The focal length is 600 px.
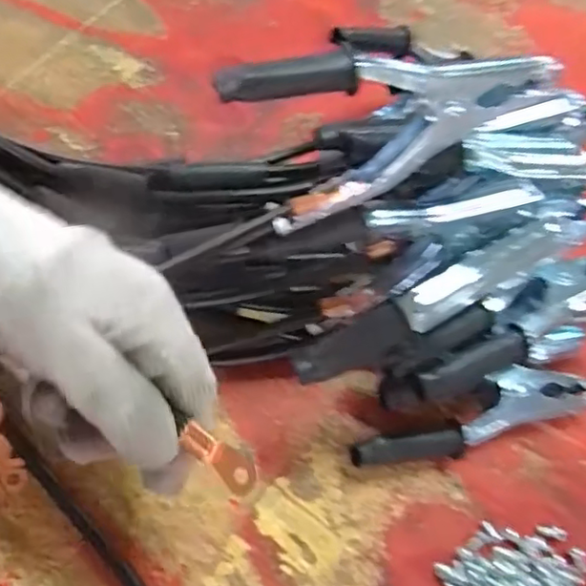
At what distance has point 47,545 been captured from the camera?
0.31m

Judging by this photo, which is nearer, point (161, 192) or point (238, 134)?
point (161, 192)

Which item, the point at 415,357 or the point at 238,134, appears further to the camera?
the point at 238,134

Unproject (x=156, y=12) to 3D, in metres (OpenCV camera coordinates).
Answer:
(-0.119, -0.240, 0.506)

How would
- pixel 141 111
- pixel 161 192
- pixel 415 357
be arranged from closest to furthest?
pixel 415 357, pixel 161 192, pixel 141 111

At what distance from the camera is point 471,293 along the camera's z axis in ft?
0.99

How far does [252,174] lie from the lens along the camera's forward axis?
0.38 metres

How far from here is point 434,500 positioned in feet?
1.15

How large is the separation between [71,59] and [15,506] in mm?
336

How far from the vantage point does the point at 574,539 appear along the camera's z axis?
1.157ft

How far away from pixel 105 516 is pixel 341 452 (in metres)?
0.14

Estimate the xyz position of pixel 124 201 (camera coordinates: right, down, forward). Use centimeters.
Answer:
(-10.7, -5.7, 37.1)

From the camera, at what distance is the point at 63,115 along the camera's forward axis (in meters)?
0.44

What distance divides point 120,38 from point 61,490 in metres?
0.36

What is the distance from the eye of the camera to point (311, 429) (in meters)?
0.36

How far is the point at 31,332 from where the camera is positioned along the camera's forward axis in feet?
0.72

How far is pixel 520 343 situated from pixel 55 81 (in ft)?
1.24

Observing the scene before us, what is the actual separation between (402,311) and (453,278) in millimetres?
30

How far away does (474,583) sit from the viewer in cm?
32.7

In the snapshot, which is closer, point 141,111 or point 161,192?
point 161,192

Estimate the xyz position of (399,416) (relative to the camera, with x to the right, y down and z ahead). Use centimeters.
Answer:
(6.1, 7.3, 36.5)

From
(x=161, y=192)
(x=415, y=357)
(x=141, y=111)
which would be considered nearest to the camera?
(x=415, y=357)

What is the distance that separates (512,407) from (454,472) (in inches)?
1.99
